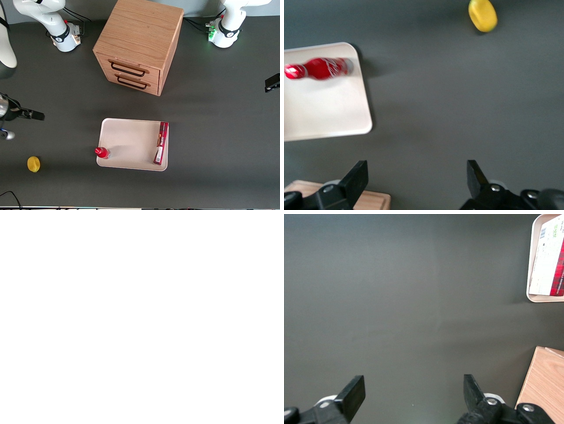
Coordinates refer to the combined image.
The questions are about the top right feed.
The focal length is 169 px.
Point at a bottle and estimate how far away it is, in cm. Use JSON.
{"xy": [321, 68], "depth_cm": 35.3}
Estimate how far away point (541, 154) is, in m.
0.52
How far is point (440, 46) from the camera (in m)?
0.45
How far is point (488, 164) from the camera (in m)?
0.53
